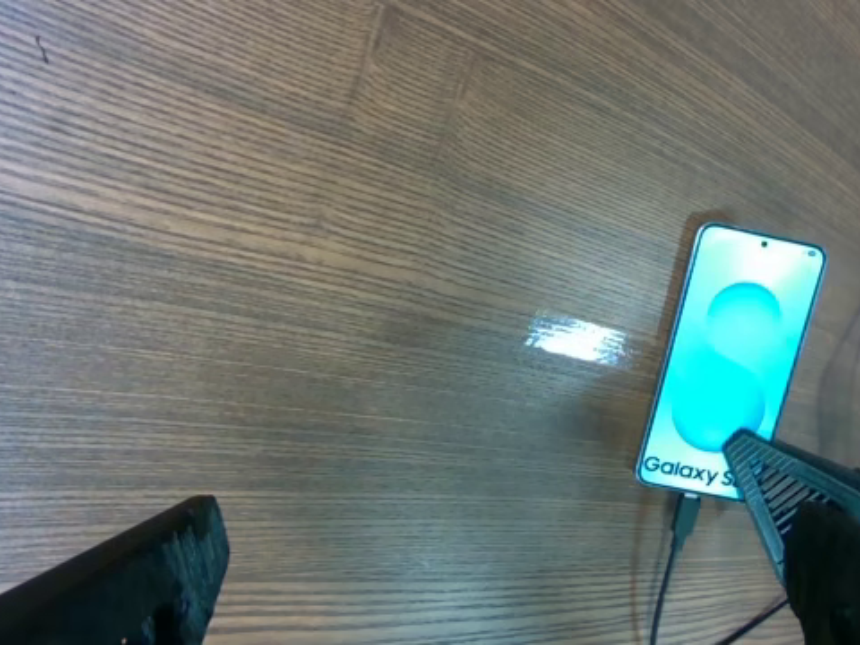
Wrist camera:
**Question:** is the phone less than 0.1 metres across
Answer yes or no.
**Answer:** Yes

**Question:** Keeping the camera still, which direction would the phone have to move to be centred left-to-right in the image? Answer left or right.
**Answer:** left

